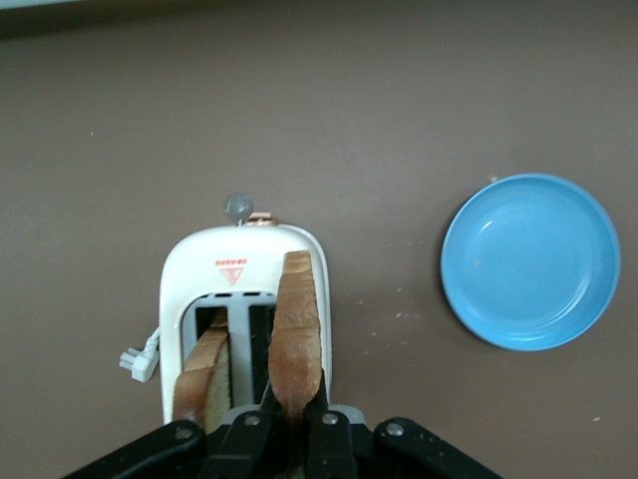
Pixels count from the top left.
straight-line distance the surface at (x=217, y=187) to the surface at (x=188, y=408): 28.4 centimeters.
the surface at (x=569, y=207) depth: 43.5 centimeters.
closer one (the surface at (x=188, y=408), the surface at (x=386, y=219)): The surface at (x=188, y=408).
